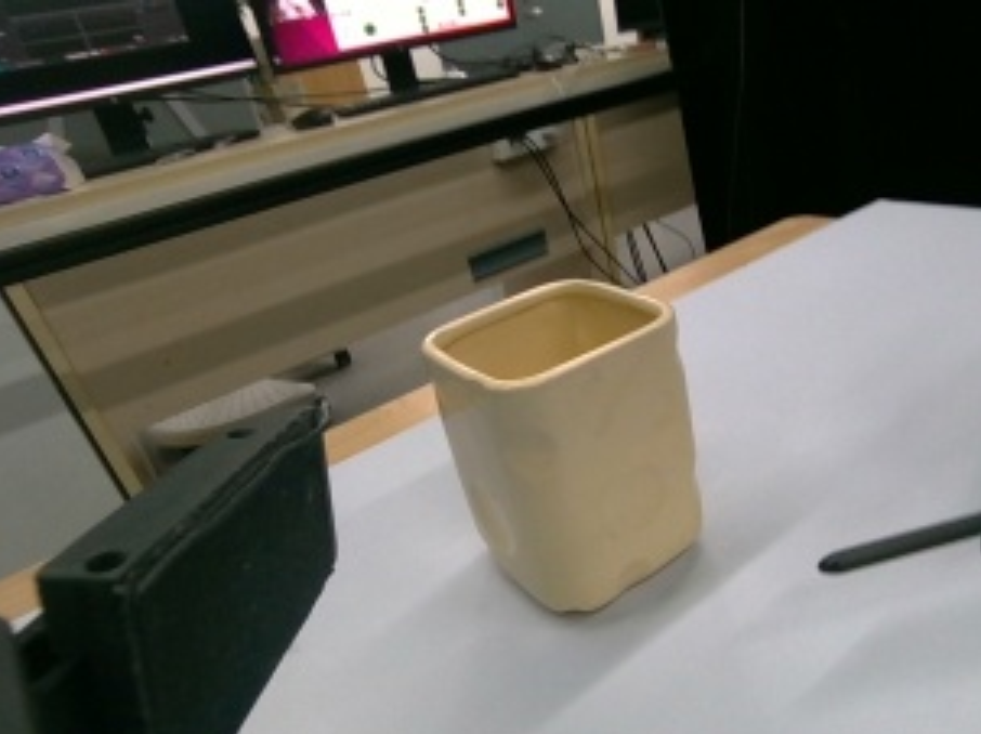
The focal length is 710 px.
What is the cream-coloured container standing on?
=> It is standing on a white surface laid over a wooden table.
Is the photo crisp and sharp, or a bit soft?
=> The photo is a bit soft and lacks fine detail.
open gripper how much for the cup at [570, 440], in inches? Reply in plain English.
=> The cup at [570, 440] is approximately 3.7 inches in width.
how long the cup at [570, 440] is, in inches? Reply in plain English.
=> The longest visible dimension of the cup at [570, 440] is 5.2 inches.
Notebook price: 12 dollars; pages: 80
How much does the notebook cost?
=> The notebook costs 12 dollars.
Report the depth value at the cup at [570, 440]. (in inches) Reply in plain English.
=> The distance between the lens and the cup at [570, 440] is 9.5 inches.
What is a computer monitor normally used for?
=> It is normally used to display images and text from a computer.
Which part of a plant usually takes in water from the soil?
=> The roots usually take in water from the soil.
